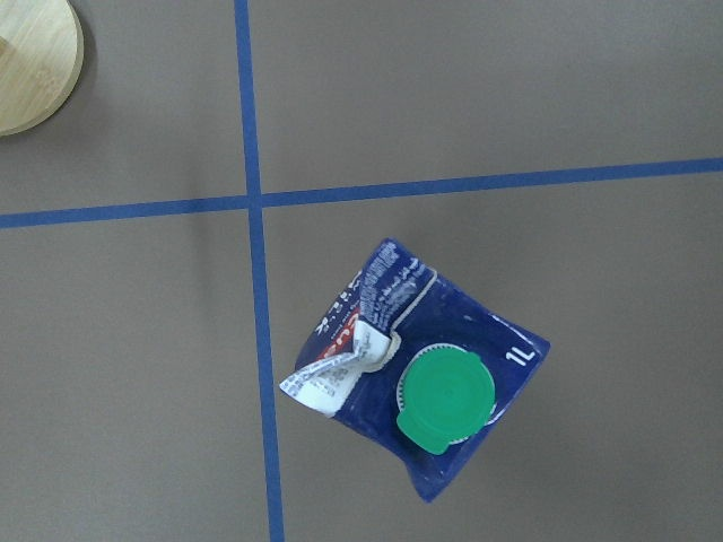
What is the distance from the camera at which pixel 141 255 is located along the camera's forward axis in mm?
378

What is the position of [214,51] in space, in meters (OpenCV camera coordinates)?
(-0.109, -0.164, 0.387)

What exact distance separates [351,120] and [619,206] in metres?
0.203

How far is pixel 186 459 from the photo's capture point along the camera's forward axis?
0.370 meters

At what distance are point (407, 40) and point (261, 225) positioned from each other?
17.3 cm

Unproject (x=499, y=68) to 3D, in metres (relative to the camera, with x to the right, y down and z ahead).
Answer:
(0.101, -0.151, 0.384)

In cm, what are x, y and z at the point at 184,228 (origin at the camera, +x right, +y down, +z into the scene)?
(-12.8, -3.3, 37.9)

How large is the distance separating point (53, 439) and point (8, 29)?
0.296 metres

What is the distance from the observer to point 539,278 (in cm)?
37.6

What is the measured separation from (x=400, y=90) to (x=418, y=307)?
250 millimetres

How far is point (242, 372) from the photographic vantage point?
0.373 meters

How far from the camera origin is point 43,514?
1.209 ft

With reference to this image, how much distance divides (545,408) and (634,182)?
0.175 meters

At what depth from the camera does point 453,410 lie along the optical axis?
175 millimetres

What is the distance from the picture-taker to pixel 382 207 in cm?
37.9

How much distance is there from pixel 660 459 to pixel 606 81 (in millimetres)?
273

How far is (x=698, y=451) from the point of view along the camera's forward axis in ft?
1.209

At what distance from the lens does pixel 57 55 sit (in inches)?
14.71
